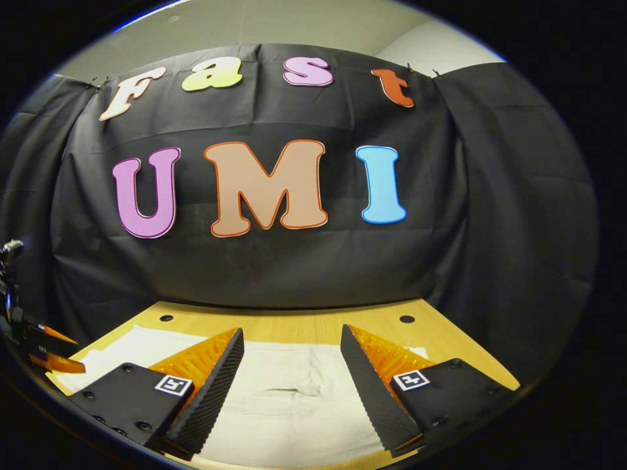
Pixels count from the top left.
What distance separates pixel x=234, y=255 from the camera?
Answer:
633 mm
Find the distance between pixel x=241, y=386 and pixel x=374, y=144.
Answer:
894 mm
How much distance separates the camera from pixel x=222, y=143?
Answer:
547 mm
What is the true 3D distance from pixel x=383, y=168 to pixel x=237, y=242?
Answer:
565 mm
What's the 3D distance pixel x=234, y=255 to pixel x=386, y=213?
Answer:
535 mm
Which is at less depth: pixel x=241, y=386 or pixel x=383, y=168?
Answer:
pixel x=241, y=386
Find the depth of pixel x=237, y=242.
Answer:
626 mm
